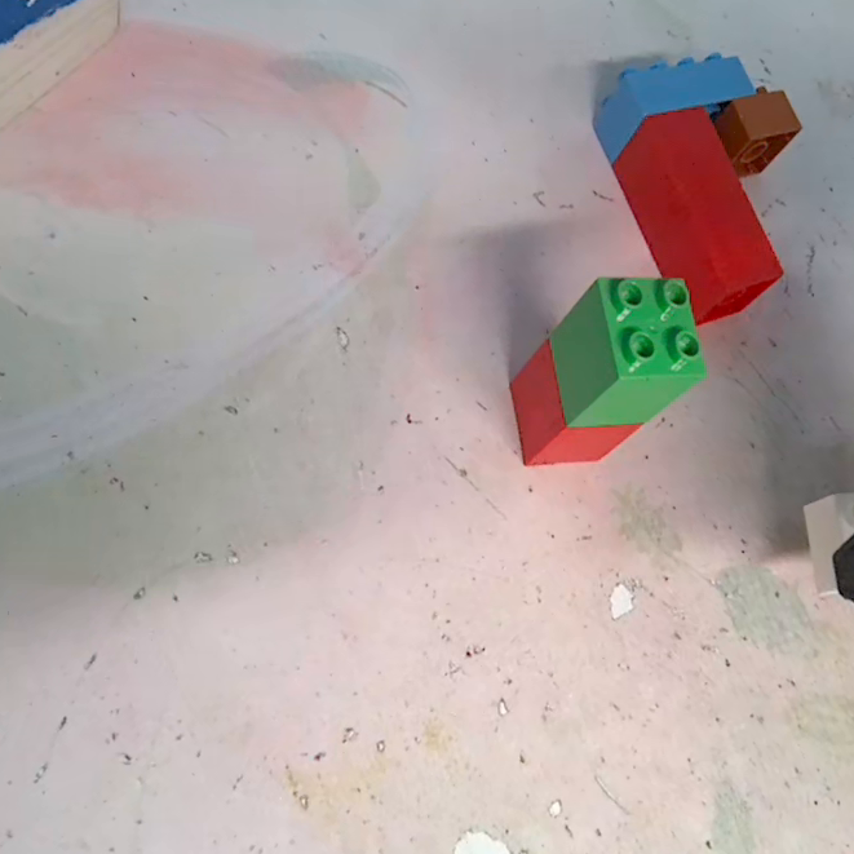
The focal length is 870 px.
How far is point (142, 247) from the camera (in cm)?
29.7
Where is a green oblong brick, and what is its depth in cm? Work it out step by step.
Pixel: (625, 339)
Opposite edges: (555, 364), (697, 337)
Size in the image = √((697 − 555)² + (364 − 337)²) = 145 px
Physical size ≈ 4.7 cm
Depth = focal length × physical size / size in the image = 870 × 4.7 / 145 = 28.2 cm
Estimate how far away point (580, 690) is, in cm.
30.6
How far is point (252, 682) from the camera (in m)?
0.270
